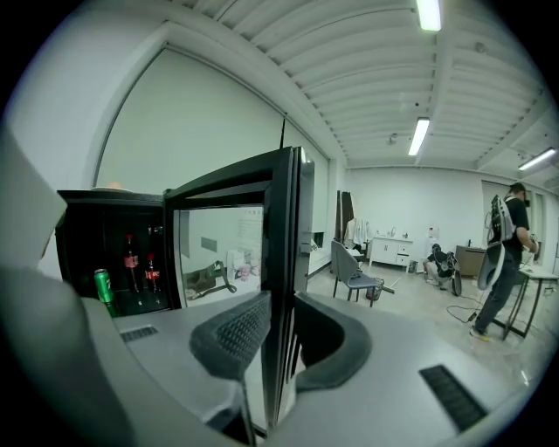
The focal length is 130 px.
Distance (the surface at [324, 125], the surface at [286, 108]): 1.0 m
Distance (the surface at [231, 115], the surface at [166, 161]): 0.8 m
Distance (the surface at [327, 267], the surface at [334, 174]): 2.2 m
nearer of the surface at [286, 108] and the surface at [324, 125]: the surface at [286, 108]
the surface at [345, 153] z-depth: 3.1 m
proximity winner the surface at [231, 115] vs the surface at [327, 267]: the surface at [231, 115]
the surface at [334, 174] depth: 2.9 m
